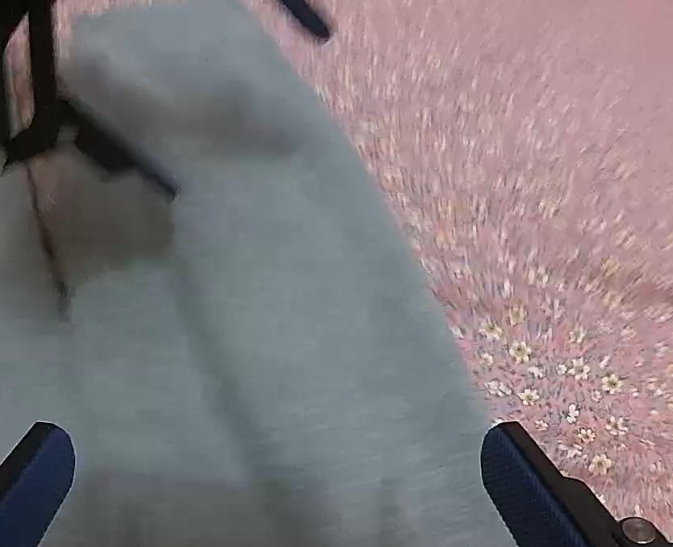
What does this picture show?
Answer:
A piece of plain grey fabric lies on a pink floral cloth, with dark gripper parts visible at the edges of the view.
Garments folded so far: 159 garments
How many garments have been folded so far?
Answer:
So far, 159 garments have been folded.
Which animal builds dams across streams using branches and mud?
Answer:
The beaver builds dams across streams using branches and mud.
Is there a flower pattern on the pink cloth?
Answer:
Yes, the pink cloth has a pattern of small flowers.
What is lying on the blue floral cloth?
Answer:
The floral cloth is pink; grey fabric lies on it.
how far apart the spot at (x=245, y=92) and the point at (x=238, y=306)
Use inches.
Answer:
5.8 in.
